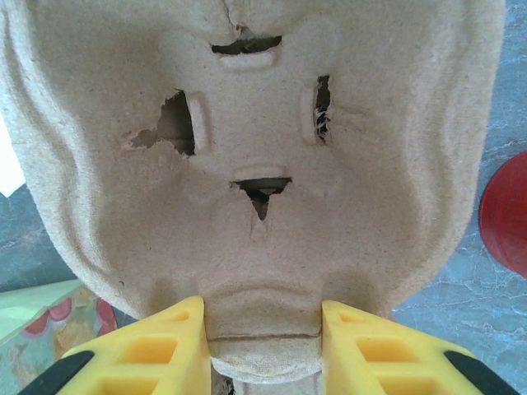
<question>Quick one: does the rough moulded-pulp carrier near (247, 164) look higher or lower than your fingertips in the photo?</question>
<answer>Higher.</answer>
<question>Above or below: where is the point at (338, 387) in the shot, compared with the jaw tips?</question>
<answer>Below.</answer>
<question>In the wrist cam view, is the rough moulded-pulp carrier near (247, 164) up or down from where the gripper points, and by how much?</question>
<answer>Up by 3.2 cm.</answer>
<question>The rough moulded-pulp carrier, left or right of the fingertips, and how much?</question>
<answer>Left by 0.7 cm.</answer>
